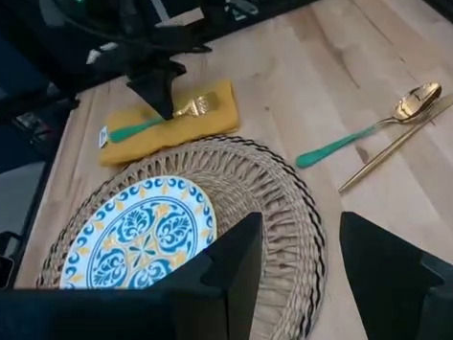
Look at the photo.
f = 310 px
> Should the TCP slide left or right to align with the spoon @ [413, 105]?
I'd say right.
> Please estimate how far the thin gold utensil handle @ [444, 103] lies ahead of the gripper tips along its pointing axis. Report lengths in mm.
Approx. 306 millimetres.
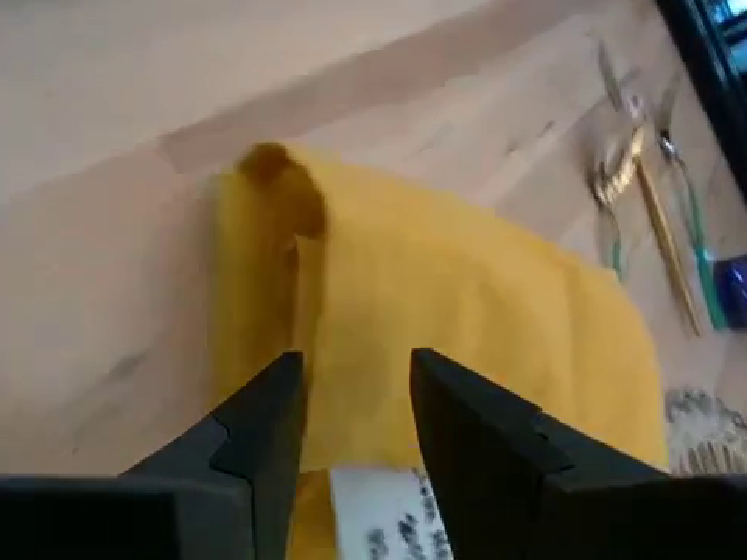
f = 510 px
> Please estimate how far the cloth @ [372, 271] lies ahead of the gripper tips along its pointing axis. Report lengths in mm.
Approx. 25 millimetres.
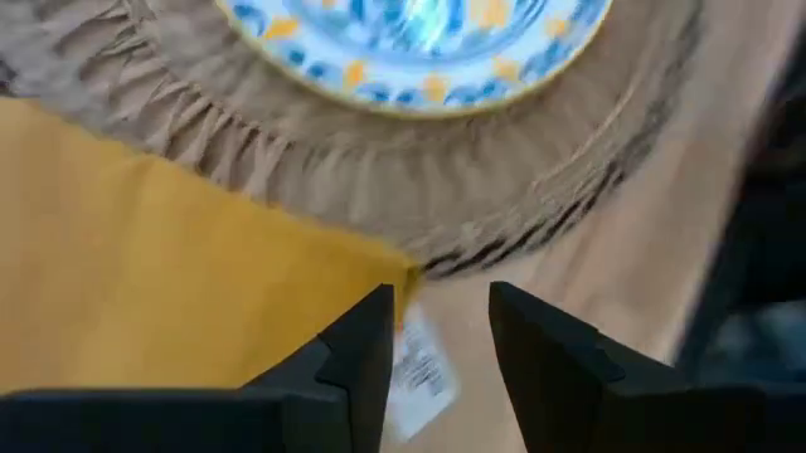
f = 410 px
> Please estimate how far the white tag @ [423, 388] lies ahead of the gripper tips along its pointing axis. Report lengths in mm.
Approx. 53 millimetres.
